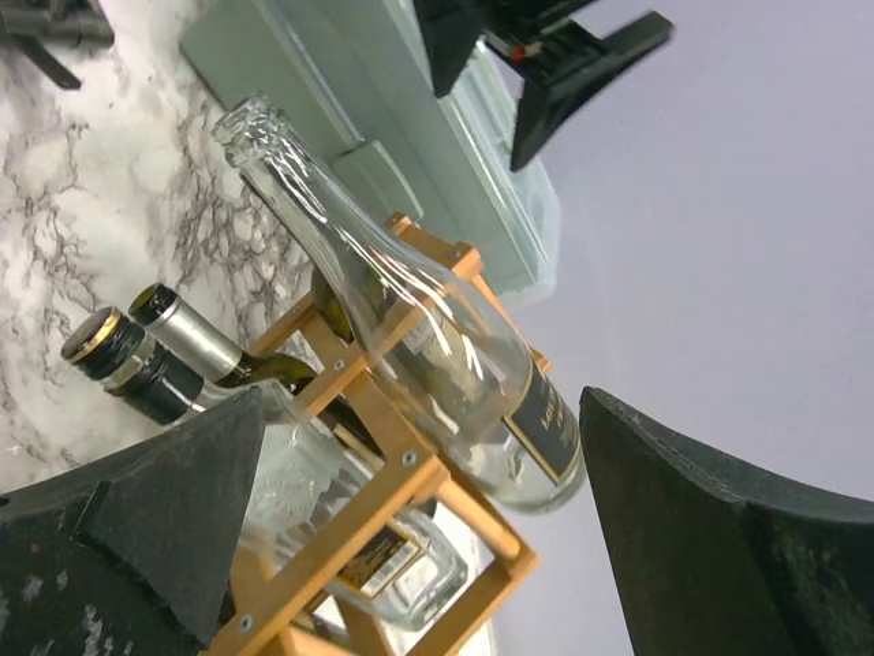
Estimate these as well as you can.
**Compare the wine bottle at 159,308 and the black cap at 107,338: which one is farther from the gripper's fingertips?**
The wine bottle

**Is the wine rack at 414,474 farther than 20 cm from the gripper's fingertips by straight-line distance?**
No

